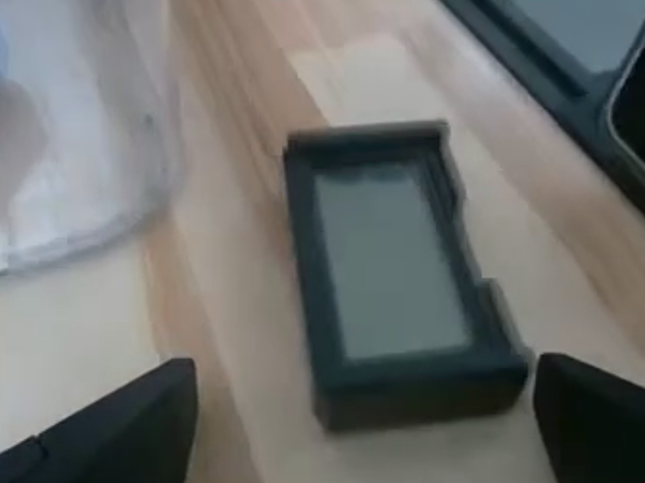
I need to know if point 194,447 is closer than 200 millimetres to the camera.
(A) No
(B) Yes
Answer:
B
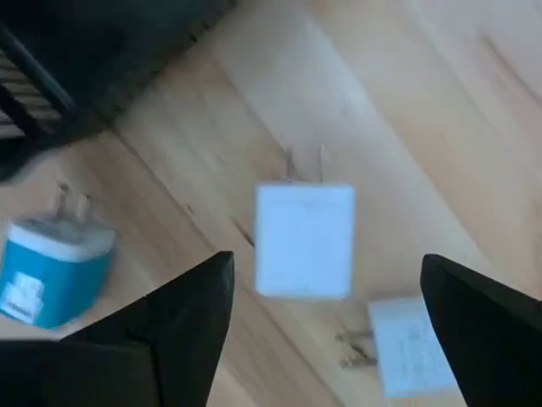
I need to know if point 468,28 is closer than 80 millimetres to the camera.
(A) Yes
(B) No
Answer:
B
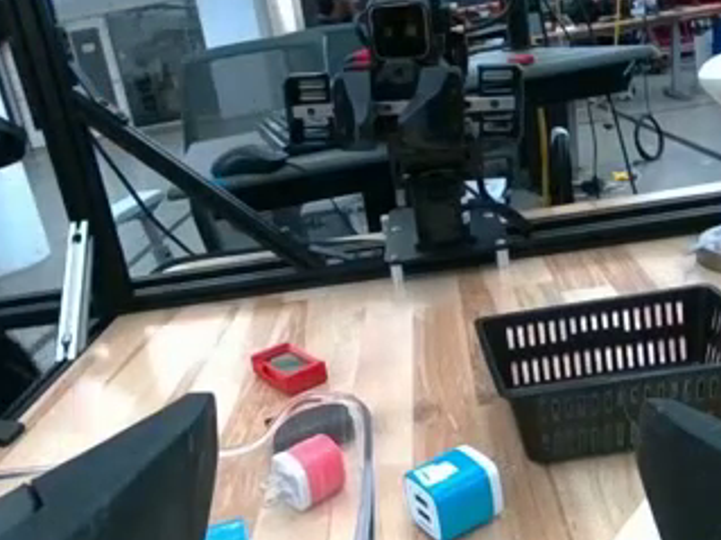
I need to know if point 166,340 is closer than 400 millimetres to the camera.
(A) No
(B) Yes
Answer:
A
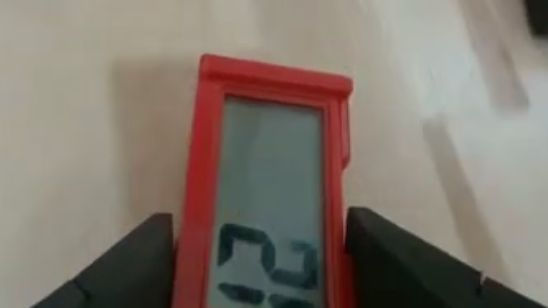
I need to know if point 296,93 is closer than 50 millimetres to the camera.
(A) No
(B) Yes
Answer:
A
